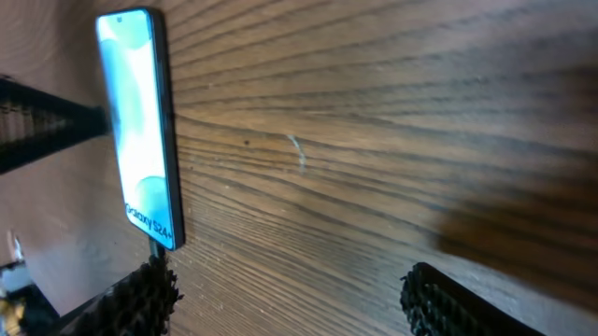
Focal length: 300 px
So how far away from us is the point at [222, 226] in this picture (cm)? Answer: 18.3 centimetres
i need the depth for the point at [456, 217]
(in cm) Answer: 10.1 centimetres
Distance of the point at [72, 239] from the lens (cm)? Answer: 40.5 centimetres
